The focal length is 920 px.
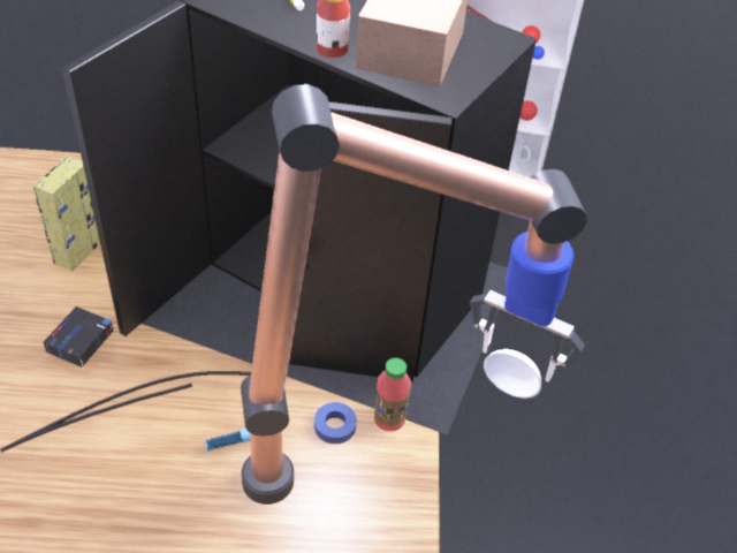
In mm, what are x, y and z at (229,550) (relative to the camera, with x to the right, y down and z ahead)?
(-194, 382, 1290)

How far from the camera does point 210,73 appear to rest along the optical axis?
140.1 centimetres

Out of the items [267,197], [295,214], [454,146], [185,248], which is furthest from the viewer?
[267,197]

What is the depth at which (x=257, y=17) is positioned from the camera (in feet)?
4.18

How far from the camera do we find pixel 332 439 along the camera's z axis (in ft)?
4.63

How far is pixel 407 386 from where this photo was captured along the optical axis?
4.524 ft

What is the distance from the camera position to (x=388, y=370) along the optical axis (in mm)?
1356

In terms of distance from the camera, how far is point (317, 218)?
4.178 feet

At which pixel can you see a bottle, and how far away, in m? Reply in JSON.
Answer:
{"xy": [392, 396], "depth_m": 1.375}

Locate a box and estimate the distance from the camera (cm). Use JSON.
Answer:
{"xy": [78, 336], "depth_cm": 150.2}

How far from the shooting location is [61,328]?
151.1 cm

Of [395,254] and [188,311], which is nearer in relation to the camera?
[395,254]

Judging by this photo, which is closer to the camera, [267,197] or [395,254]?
[395,254]

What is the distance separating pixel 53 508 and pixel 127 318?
333mm

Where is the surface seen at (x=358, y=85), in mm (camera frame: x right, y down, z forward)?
(-16, -313, 1514)

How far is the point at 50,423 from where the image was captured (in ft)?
4.65

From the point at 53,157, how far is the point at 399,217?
91.5 centimetres

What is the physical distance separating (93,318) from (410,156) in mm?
797

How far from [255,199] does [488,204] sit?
768 millimetres
